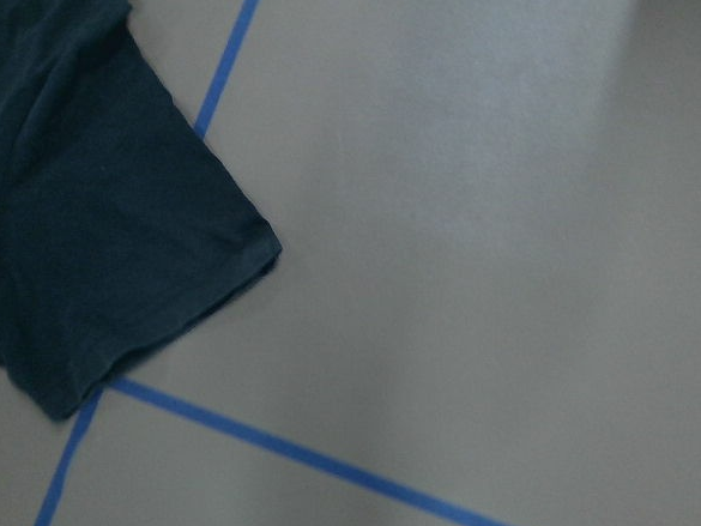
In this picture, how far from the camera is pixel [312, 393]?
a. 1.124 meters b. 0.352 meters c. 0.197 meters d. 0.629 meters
b
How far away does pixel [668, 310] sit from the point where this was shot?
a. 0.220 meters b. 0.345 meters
b
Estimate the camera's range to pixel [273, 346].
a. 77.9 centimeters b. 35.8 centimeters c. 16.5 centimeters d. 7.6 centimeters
b
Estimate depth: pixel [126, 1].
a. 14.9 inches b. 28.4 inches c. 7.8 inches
a
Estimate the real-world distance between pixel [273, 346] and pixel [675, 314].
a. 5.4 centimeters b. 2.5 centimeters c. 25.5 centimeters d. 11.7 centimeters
c
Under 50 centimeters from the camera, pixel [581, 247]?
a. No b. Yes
b
